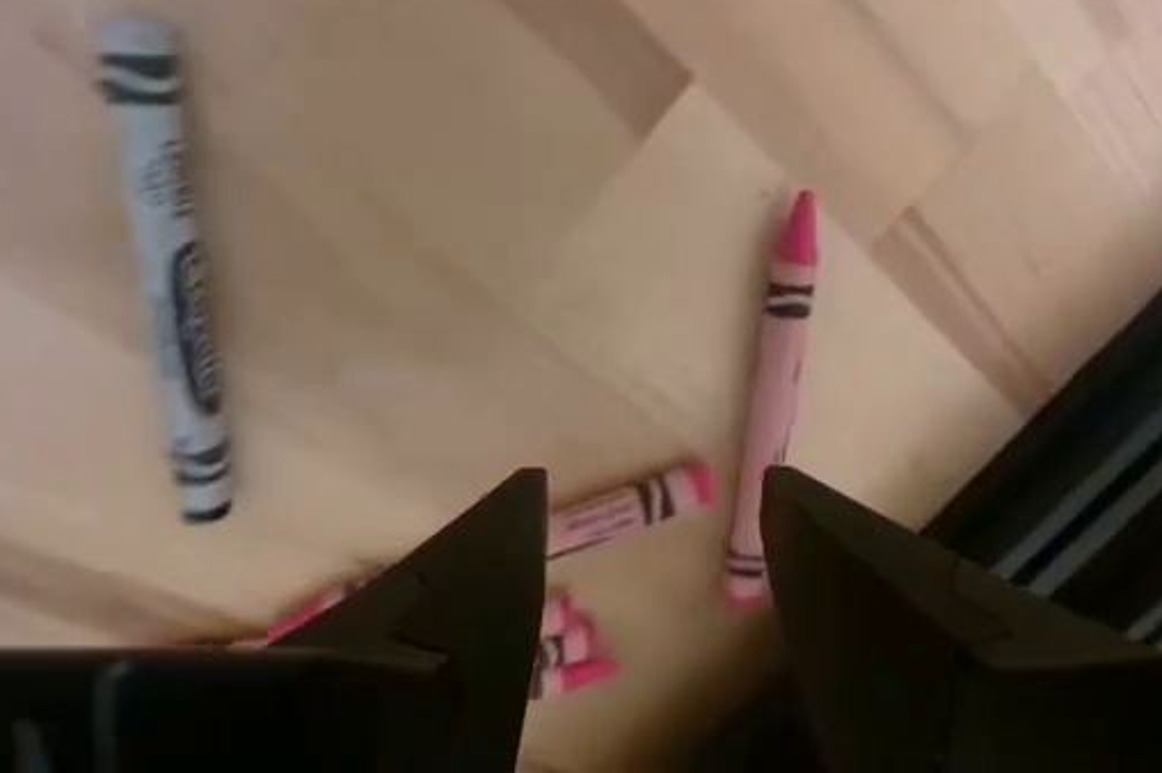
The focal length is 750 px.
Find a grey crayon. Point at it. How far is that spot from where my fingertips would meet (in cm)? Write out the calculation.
Where the fingertips would meet: at (664, 493), depth ≈ 10.9 cm
Grey crayon: at (136, 60), depth ≈ 10.3 cm
Forward = object depth - fingertip depth = 10.3 - 10.9 = -0.6 cm
Right of the fingertips ≈ -7.4 cm
Down from the fingertips ≈ -6.1 cm
Total distance = √(forward² + right² + down²) = √((-0.6)² + (-7.4)² + (-6.1)²) = 9.6 cm
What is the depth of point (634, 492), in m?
0.15
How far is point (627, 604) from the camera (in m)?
0.16
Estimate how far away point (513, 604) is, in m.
0.08
